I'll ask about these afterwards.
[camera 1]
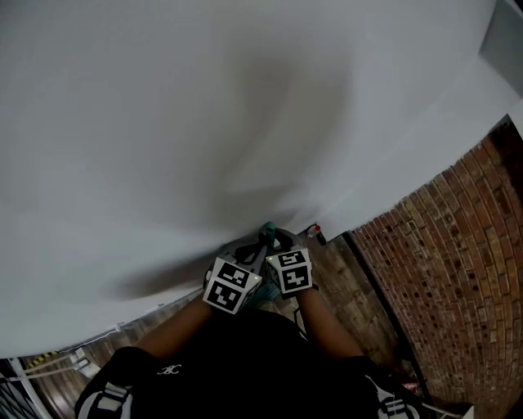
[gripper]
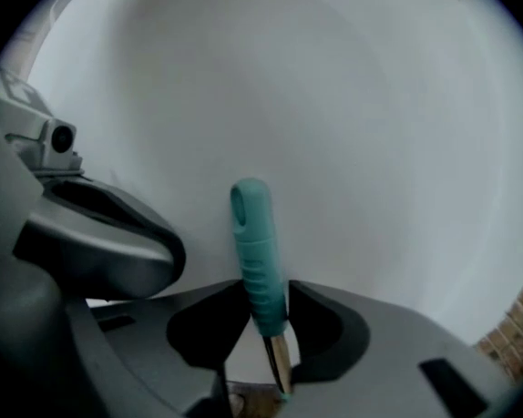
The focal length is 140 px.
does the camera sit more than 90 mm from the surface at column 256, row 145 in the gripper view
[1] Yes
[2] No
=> [2] No
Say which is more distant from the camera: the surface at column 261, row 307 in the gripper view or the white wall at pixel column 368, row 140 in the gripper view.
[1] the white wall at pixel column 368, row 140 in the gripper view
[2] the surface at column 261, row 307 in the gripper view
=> [2] the surface at column 261, row 307 in the gripper view
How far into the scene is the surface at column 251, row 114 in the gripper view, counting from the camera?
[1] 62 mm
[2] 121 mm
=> [1] 62 mm
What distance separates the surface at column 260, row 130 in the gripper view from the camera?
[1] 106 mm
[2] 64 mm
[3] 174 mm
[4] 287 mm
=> [2] 64 mm
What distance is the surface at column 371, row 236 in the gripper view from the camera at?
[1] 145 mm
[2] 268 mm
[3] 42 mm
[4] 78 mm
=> [4] 78 mm
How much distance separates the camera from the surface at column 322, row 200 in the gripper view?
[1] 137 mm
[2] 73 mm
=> [2] 73 mm
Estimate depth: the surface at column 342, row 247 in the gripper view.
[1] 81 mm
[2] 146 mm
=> [1] 81 mm
